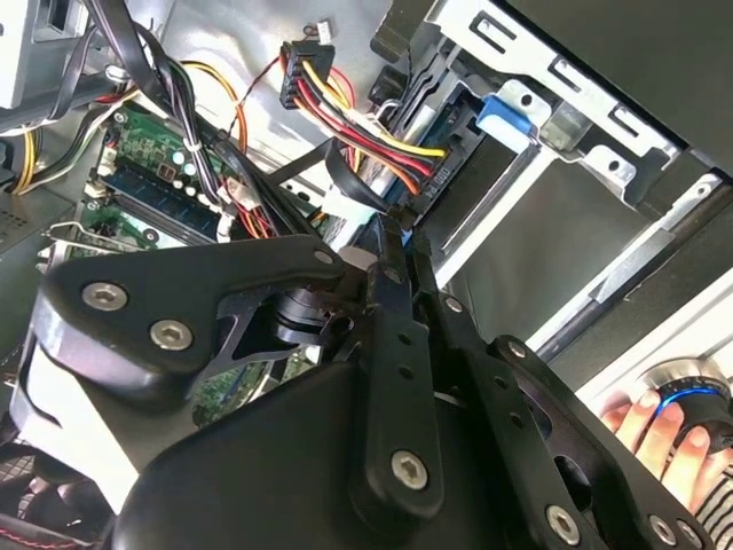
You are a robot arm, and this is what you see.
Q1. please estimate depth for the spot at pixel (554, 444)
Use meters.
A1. 0.101 meters

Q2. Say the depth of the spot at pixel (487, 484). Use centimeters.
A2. 7.5 centimeters

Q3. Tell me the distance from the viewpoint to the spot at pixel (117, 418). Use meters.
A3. 0.064 meters

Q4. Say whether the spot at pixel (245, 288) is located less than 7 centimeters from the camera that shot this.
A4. No

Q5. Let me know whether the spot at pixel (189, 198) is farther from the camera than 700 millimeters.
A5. No

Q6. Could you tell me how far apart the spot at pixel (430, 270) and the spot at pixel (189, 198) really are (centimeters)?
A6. 22.0 centimeters

